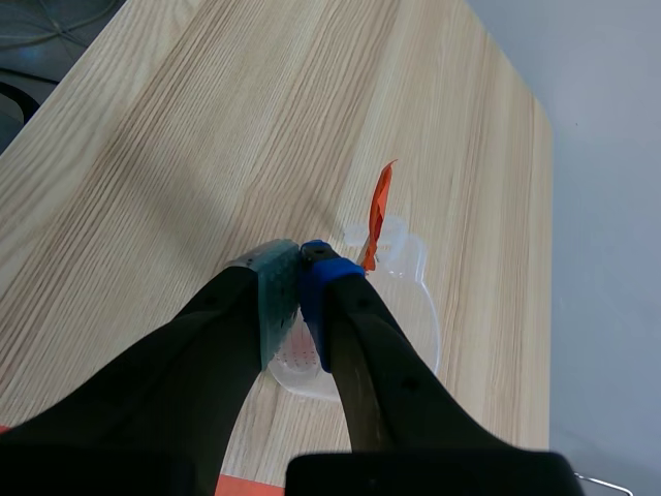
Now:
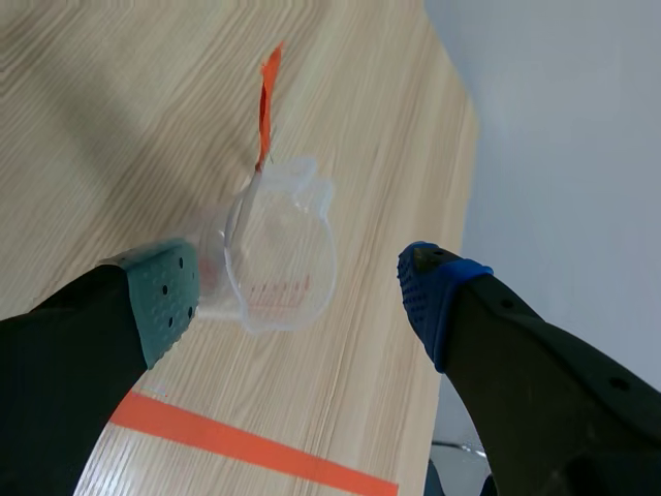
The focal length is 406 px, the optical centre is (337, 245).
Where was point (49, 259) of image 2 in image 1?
hidden
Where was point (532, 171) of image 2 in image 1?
[619, 168]
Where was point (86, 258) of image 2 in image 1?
hidden
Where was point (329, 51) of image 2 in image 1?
[392, 89]
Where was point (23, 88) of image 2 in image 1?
[123, 199]
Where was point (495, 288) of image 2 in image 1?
on the gripper
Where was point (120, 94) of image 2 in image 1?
[205, 184]
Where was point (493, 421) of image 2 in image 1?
on the gripper
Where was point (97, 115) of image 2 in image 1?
[187, 209]
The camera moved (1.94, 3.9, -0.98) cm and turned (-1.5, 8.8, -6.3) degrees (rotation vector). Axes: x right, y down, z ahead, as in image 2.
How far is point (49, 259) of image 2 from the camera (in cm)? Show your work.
In image 1: hidden, so can't triangulate
Depth by eye ≈ 22.2 cm
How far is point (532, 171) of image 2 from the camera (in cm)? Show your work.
In image 1: (619, 168)
Lens distortion: small
Corrected for the turn = (619, 168) rotated by (1.5, -8.8, 6.3) degrees = (542, 190)
Shift in y = 190 − 171 = 19 px
Pixels from centre = 190 − 245 = -55 px
Depth = (focal length × move down − pixels from centre × move ahead) / shift = (406 × 3.9 − (-55) × (-0.98)) / 19 = (1583.4 − 53.9) / 19 = 1529.5 / 19 = 80.5 cm
